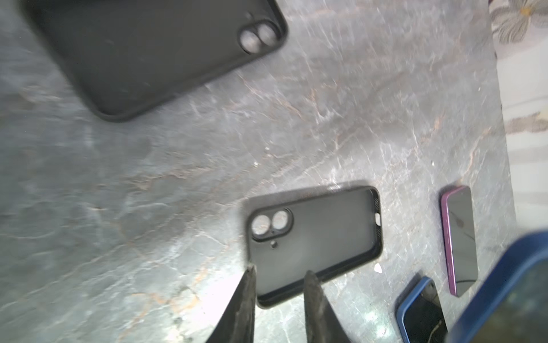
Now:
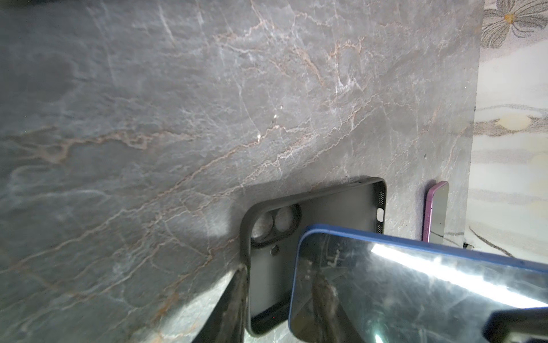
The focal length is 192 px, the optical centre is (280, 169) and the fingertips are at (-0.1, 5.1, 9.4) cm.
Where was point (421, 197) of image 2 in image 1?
[434, 202]
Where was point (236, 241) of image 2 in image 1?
[244, 237]
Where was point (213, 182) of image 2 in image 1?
[226, 196]
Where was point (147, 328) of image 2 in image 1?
[189, 290]
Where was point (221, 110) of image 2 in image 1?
[229, 150]
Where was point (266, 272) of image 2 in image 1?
[268, 262]
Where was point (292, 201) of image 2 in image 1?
[284, 207]
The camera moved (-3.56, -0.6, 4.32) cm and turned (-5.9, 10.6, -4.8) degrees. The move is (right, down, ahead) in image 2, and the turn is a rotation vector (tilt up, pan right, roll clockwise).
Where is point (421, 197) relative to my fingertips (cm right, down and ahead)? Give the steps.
Match in image 1: (434, 202)
Lens distortion: small
Without the rotation = (434, 202) rotated by (5.9, -10.6, 4.8) degrees = (379, 189)
Parallax in x = 379 - 421 = -42 px
Pixels from centre = 379 - 280 = 99 px
Depth = (focal length * move right - pixels from centre * move ahead) / parallax = (192 * (-3.56) - 99 * 4.32) / (-42) = (-683.52 - 427.68) / (-42) = -1111.2 / (-42) = 26.5 cm
Right of the camera: about 19.5 cm
Down from the camera: about 3.6 cm
Offset = (right, down, depth) - fingertips = (19.5, 3.6, 26.5) - (-0.1, 5.1, 9.4) = (19.6, -1.5, 17.1) cm
Between the fingers? no
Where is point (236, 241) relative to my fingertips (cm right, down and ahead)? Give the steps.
Match in image 1: (244, 237)
Lens distortion: small
Without the rotation = (244, 237) rotated by (5.9, -10.6, 4.8) degrees = (202, 214)
Parallax in x = 202 - 236 = -34 px
Pixels from centre = 202 - 280 = -78 px
Depth = (focal length * move right - pixels from centre * move ahead) / parallax = (192 * (-3.56) - (-78) * 4.32) / (-34) = (-683.52 - (-336.96)) / (-34) = -346.56 / (-34) = 10.2 cm
Right of the camera: about -2.3 cm
Down from the camera: about 3.6 cm
Offset = (right, down, depth) - fingertips = (-2.3, 3.6, 10.2) - (-0.1, 5.1, 9.4) = (-2.2, -1.5, 0.8) cm
Between the fingers? maybe
